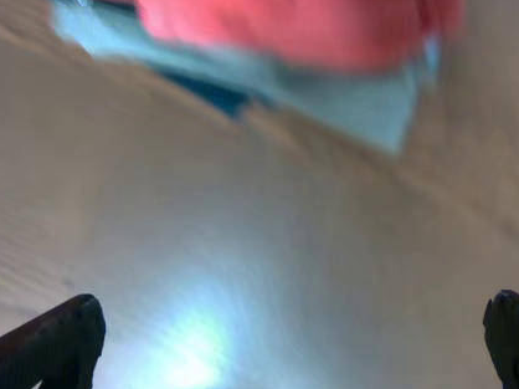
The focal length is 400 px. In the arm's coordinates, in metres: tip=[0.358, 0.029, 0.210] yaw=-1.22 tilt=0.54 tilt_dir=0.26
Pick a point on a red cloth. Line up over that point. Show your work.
Red cloth: pixel (340, 8)
Going straight down, the gripper lands at: (278, 237)
Error right in the image ≈ 0.030 m
Error up in the image ≈ 0.129 m
Image right, in the arm's axes = (cos(yaw), sin(yaw)) = (cos(-1.22), sin(-1.22)) = (0.344, -0.939)
Image up, in the arm's axes = (-sin(yaw), cos(yaw)) = (0.939, 0.344)
Move = error right × image right + error up × image up = 0.030 × (0.344, -0.939) + 0.129 × (0.939, 0.344) = (0.131, 0.016) m
Target = tip + move = (0.358, 0.029) + (0.131, 0.016) = (0.489, 0.045) m
Distance to move = √(0.131² + 0.016²) = 0.132 m
Lined up already (within 0.02 m)? 0.132 ≥ 0.02, so no
